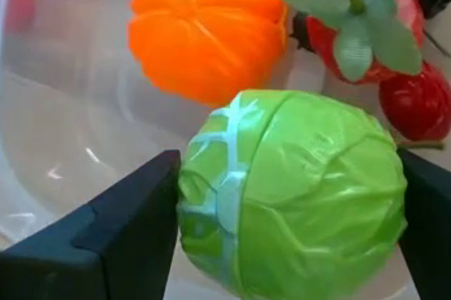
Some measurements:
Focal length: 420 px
[INFO] closest to end effector among the green fruit at x=294, y=179 and the tupperware at x=60, y=118: green fruit
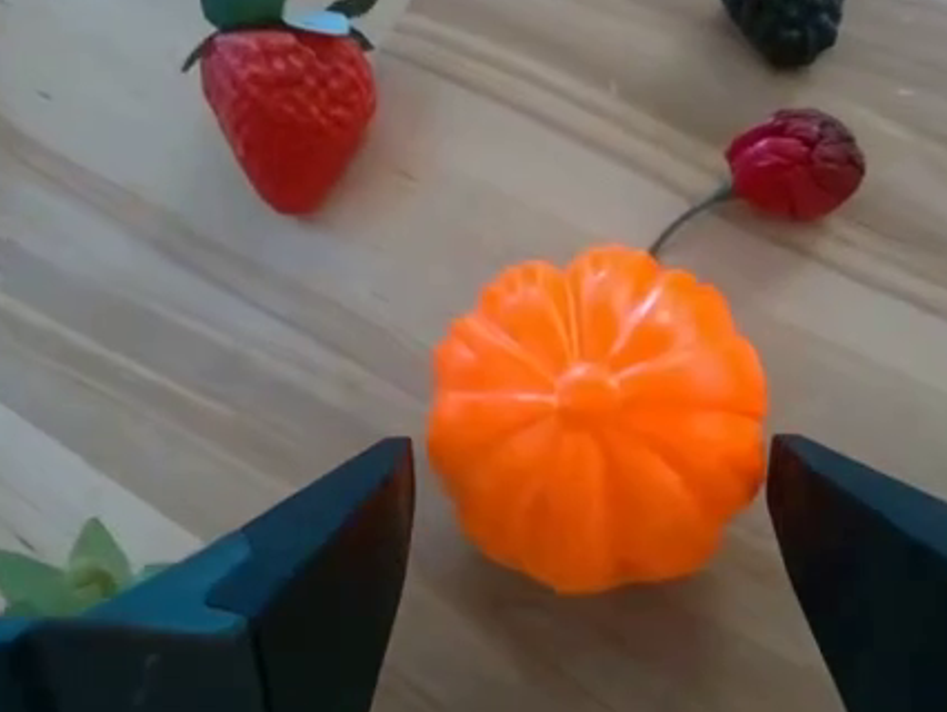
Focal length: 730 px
[INFO] closest to end effector among the orange ribbed toy pumpkin at x=599, y=388 and the stem at x=723, y=194: orange ribbed toy pumpkin
